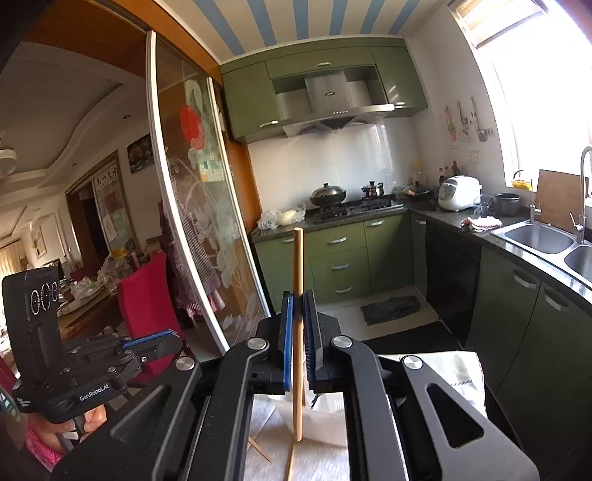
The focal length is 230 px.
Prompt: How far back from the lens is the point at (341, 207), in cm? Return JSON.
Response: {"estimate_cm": 191.3}

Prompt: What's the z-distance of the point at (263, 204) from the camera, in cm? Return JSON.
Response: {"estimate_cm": 223.4}

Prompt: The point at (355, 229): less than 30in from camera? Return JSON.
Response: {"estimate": false}

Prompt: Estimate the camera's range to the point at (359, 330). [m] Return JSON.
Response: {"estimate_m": 1.601}

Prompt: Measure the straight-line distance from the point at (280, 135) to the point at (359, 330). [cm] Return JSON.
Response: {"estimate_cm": 186.4}

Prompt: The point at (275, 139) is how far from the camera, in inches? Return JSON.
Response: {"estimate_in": 80.9}

